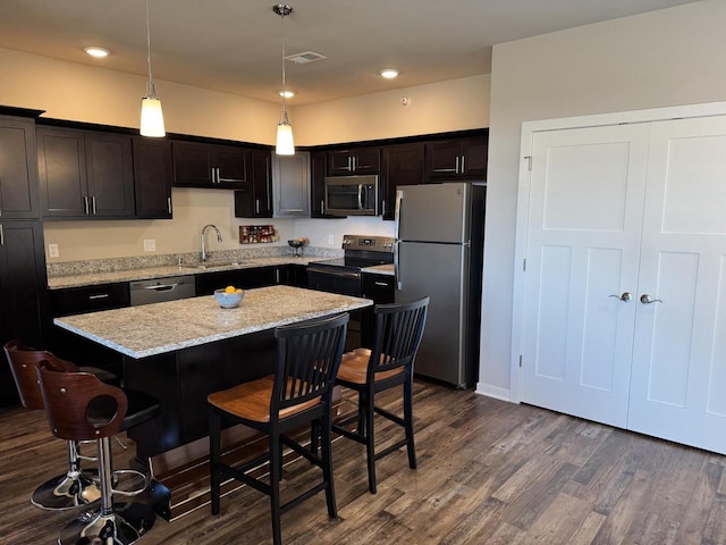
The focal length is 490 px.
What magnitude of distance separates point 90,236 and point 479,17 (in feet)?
12.3

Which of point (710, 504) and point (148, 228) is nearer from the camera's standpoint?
point (710, 504)

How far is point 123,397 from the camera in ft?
6.55

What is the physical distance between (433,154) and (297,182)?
181cm

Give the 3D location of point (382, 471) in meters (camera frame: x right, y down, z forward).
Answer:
(0.12, 1.16, 2.86)

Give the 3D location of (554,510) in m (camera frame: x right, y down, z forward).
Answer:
(0.98, 1.22, 2.51)

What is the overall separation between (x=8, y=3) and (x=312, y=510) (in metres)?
3.46

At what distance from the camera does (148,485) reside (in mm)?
2623

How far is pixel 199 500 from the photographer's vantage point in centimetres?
252

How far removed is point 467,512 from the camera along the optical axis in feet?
8.14

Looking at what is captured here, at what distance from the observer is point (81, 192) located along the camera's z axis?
13.5 feet

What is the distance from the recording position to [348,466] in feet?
9.54

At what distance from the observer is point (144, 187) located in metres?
4.53

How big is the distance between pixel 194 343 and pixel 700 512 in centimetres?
265

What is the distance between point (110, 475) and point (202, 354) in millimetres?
693

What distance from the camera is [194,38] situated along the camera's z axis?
3.60 meters

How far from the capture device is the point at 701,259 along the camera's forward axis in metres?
3.04

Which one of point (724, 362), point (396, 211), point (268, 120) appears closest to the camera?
point (724, 362)

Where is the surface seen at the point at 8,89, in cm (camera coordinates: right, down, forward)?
(-285, -147, 395)

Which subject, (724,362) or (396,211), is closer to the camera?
(724,362)

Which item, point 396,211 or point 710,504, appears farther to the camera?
point 396,211

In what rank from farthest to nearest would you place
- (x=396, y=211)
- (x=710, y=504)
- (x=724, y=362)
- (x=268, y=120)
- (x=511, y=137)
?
(x=268, y=120) → (x=396, y=211) → (x=511, y=137) → (x=724, y=362) → (x=710, y=504)

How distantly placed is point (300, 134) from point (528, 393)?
4.15 m
